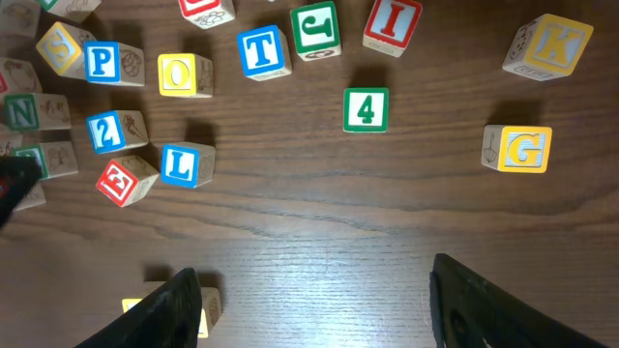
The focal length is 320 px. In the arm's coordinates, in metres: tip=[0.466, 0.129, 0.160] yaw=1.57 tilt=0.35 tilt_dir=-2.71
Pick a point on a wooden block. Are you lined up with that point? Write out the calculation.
Wooden block: pixel (394, 15)
Where the gripper would land: (338, 192)
Error right in the picture ≈ 0.037 m
Error up in the picture ≈ 0.123 m
Picture right, in the arm's axes = (cos(yaw), sin(yaw)) = (cos(1.57), sin(1.57)) = (0.001, 1.000)
Picture up, in the arm's axes = (-sin(yaw), cos(yaw)) = (-1.000, 0.001)
Move = error right × picture right + error up × picture up = 0.037 × (0.001, 1.000) + 0.123 × (-1.000, 0.001) = (-0.123, 0.037) m
Goal = tip + move = (0.466, 0.129) + (-0.123, 0.037) = (0.343, 0.166) m
Distance to move = √((-0.123)² + 0.037²) = 0.128 m
Lined up (within 0.02 m)? 0.128 ≥ 0.02, so no
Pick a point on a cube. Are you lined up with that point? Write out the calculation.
Cube: pixel (551, 40)
Where the gripper would land: (338, 192)
Error right in the picture ≈ 0.132 m
Error up in the picture ≈ 0.104 m
Picture right, in the arm's axes = (cos(yaw), sin(yaw)) = (cos(1.57), sin(1.57)) = (0.001, 1.000)
Picture up, in the arm's axes = (-sin(yaw), cos(yaw)) = (-1.000, 0.001)
Move = error right × picture right + error up × picture up = 0.132 × (0.001, 1.000) + 0.104 × (-1.000, 0.001) = (-0.104, 0.132) m
Goal = tip + move = (0.466, 0.129) + (-0.104, 0.132) = (0.362, 0.261) m
Distance to move = √((-0.104)² + 0.132²) = 0.168 m
Lined up (within 0.02 m)? 0.168 ≥ 0.02, so no
